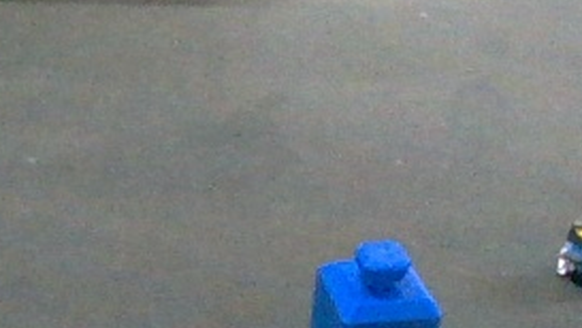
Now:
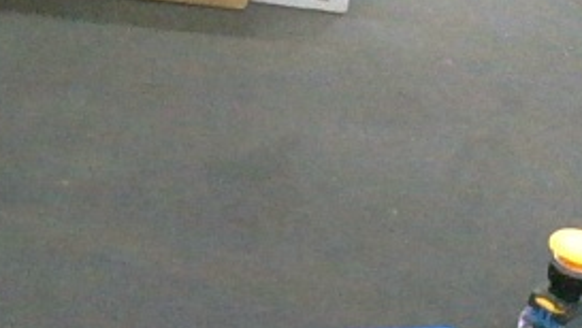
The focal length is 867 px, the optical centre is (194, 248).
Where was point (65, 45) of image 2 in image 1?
[16, 26]
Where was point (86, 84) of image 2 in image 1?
[43, 62]
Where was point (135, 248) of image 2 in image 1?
[118, 221]
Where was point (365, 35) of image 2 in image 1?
out of view
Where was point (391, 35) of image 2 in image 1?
out of view
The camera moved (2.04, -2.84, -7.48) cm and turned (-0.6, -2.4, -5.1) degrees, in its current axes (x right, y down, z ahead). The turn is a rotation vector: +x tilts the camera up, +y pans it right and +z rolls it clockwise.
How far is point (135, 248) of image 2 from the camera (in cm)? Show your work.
Match in image 1: (118, 221)
Lens distortion: small
With the camera's turn undone = (118, 221) rotated by (0.6, 2.4, 5.1) degrees = (158, 207)
Disparity in y = 207 - 248 = -41 px
Pixels from centre = 207 - 248 = -41 px
Depth = (focal length × move down - pixels from centre × move ahead) / disparity = (867 × (-2.84) - (-41) × (-7.48)) / (-41) = (-2462.28 - 306.68) / (-41) = -2768.96 / (-41) = 67.5 cm
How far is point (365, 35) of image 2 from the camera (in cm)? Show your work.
Match in image 1: out of view, so can't triangulate
Depth by eye ≈ 117.2 cm
